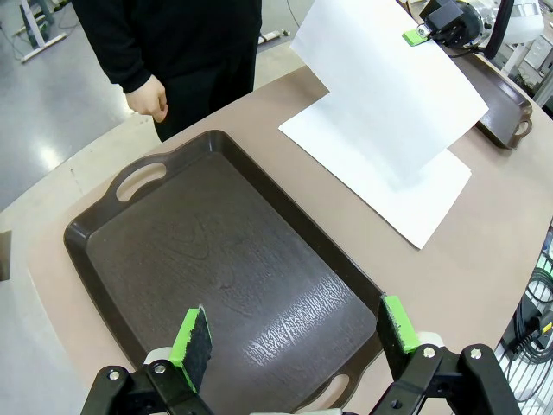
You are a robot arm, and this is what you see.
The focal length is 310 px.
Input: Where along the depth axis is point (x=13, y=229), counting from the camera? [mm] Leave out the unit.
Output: 1227
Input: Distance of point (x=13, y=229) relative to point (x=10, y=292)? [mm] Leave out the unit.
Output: 343
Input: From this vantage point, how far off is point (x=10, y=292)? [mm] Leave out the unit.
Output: 1091
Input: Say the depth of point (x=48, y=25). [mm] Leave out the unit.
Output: 2055
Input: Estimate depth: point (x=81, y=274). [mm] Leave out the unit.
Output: 349
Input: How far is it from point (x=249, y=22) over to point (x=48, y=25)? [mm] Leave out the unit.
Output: 2967
